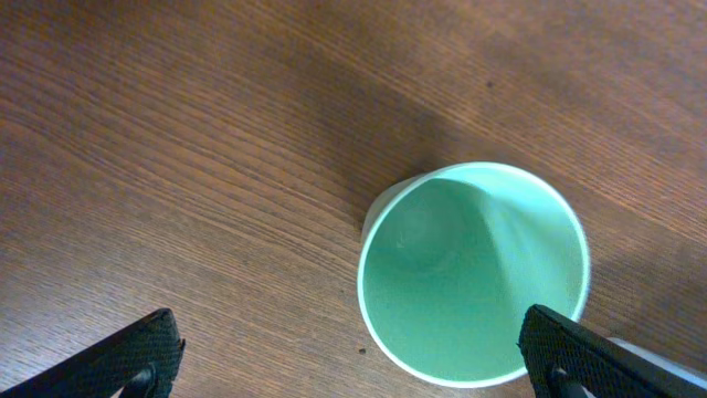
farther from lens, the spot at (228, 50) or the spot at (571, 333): spot at (228, 50)
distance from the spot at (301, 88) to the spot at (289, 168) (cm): 4.2
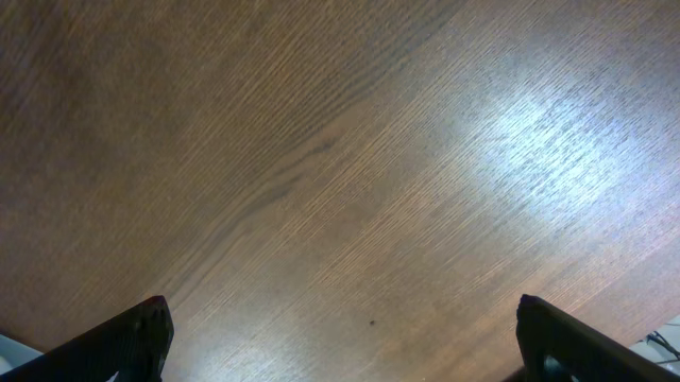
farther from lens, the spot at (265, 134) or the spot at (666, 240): spot at (666, 240)
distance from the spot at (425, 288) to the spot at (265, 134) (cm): 19.3
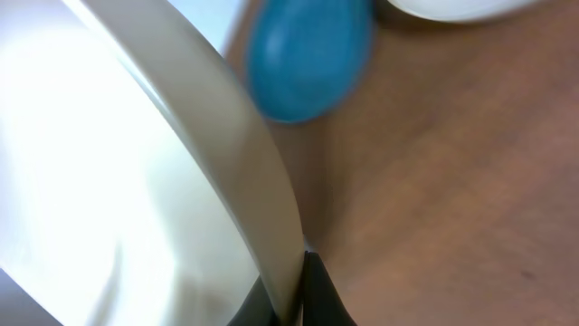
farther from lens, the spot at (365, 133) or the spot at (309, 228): spot at (309, 228)
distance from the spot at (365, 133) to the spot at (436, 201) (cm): 10.9
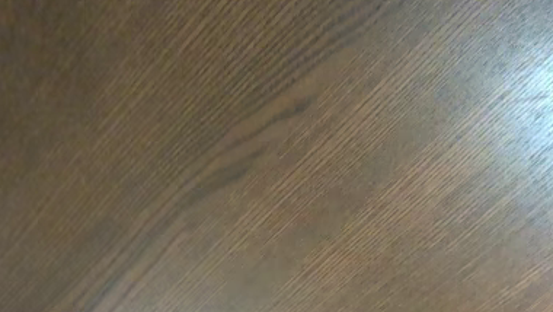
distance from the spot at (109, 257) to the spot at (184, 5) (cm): 15.1
